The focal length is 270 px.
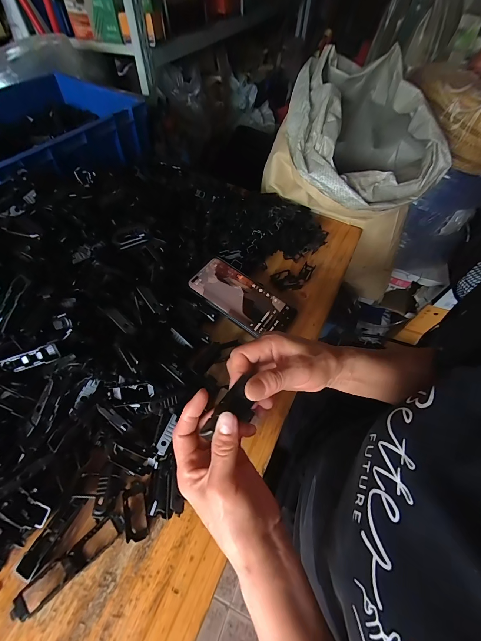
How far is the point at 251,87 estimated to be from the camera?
1.419 m

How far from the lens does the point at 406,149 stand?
2.186ft

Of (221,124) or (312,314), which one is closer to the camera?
(312,314)

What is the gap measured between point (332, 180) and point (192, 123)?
89.6cm

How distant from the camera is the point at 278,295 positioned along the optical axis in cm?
42.5

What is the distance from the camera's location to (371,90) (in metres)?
0.588

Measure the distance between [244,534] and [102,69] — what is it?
1.547 metres

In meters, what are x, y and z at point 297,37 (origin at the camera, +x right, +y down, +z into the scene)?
(0.344, -1.718, 1.617)

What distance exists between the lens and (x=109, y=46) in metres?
0.839

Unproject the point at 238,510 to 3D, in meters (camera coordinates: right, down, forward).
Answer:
(-0.001, 0.137, 0.192)

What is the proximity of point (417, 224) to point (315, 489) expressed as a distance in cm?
75.4

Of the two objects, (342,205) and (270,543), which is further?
(342,205)

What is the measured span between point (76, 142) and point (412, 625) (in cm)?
67.3

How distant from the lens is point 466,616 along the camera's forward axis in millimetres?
129

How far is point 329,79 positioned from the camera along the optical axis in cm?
52.1

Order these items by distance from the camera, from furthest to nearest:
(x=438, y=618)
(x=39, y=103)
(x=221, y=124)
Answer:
(x=221, y=124)
(x=39, y=103)
(x=438, y=618)

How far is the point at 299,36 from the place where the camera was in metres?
1.621

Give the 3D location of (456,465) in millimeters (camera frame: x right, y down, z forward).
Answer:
(137, 93, 169)

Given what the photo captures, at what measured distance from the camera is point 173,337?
1.160 feet

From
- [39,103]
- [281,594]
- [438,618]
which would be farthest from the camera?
[39,103]

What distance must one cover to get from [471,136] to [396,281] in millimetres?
431

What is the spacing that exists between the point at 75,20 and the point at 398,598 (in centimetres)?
146.7
